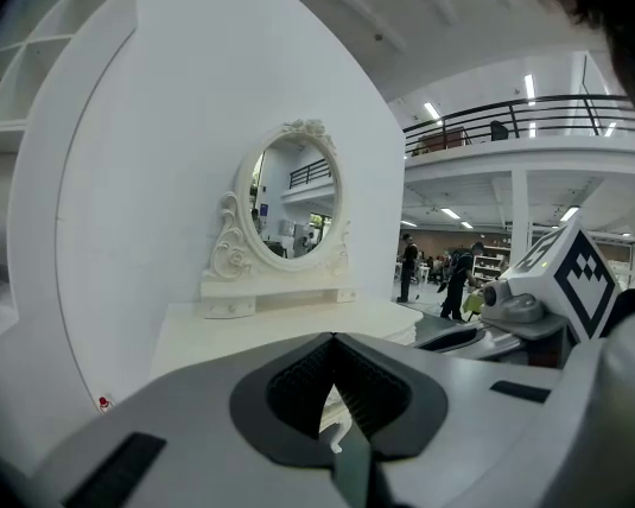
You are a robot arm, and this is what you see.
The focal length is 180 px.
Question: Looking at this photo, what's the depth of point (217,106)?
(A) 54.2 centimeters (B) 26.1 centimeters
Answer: A

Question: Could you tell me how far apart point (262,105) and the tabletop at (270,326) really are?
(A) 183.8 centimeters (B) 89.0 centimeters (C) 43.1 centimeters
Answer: B

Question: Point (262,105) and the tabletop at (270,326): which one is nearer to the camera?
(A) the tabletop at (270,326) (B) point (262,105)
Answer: A

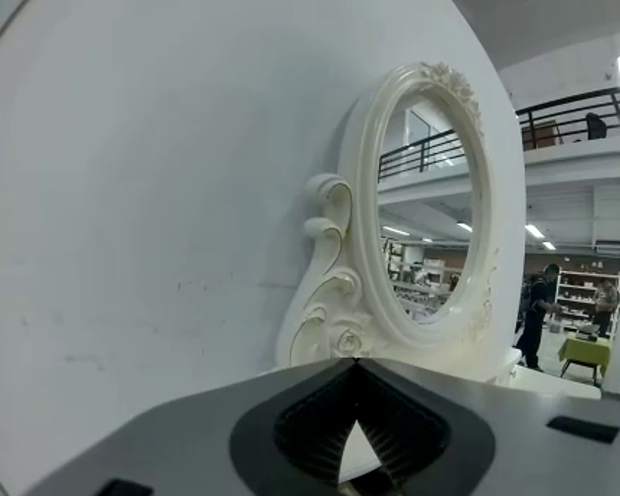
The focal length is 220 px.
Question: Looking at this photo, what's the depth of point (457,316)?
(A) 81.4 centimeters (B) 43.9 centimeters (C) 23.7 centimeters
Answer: B

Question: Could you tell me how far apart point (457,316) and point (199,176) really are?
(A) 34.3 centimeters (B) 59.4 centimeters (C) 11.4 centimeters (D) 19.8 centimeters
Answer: B

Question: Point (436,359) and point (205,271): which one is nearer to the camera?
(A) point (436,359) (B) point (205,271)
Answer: B

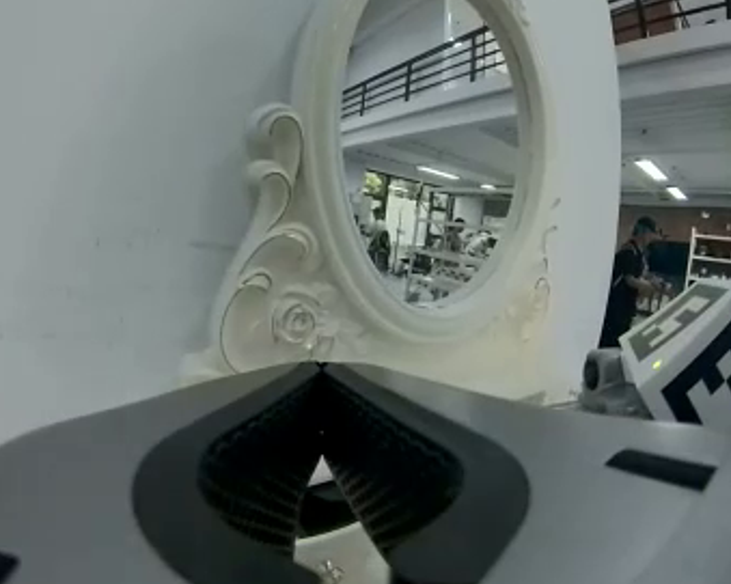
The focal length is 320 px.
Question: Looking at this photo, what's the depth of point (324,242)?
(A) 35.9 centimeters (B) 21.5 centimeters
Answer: A

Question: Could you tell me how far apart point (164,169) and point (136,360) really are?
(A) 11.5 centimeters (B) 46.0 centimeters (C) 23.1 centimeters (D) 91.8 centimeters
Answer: C

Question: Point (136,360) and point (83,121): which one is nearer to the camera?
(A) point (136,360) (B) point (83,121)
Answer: B

